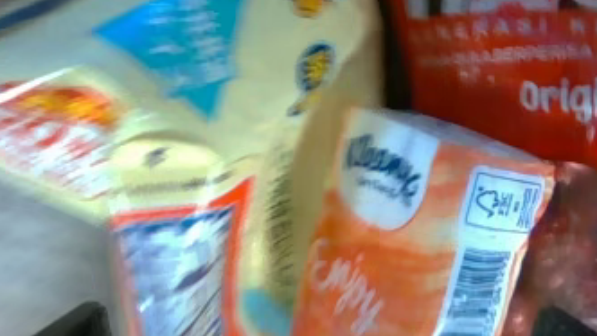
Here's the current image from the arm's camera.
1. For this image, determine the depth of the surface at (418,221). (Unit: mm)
about 127 millimetres
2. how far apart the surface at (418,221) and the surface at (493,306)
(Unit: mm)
about 24 millimetres
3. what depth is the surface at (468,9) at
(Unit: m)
about 0.138 metres
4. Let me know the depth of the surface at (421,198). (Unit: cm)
about 12.7 centimetres
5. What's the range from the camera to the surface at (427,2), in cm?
about 14.3 centimetres
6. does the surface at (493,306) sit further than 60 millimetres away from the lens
yes
